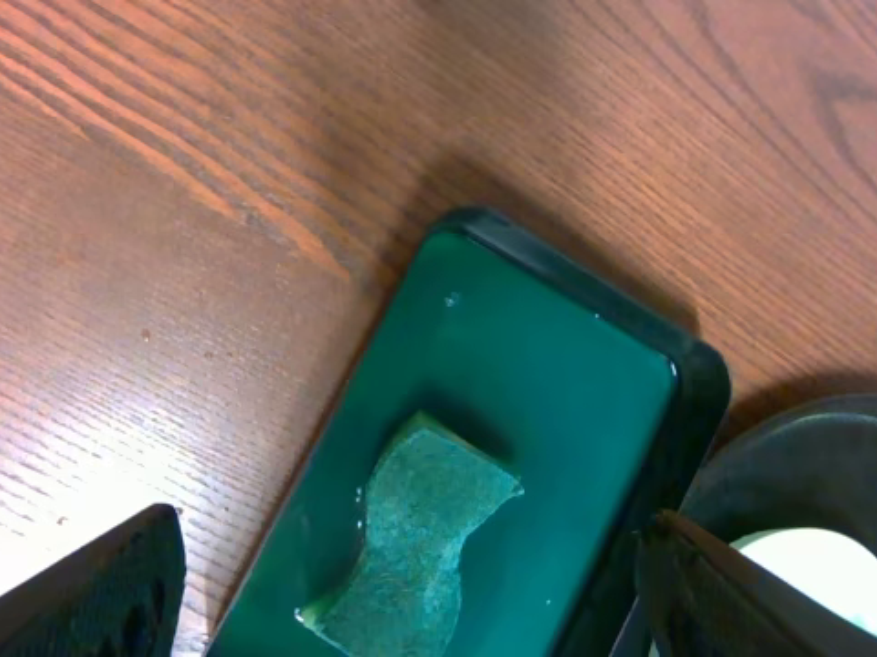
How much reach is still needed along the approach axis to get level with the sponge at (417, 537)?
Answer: Around 14.2 centimeters to go.
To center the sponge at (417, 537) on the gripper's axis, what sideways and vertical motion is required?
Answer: Go 0.3 centimeters right and 14.4 centimeters down.
